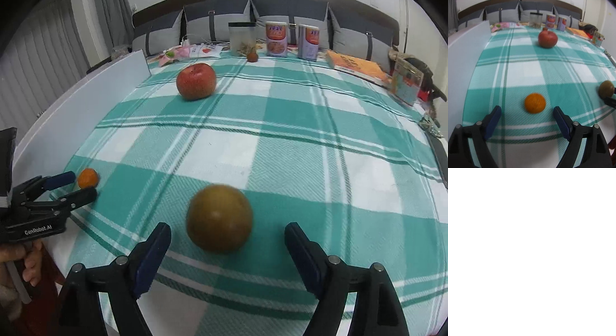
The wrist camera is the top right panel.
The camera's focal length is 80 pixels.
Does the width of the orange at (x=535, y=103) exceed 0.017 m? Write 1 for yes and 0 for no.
1
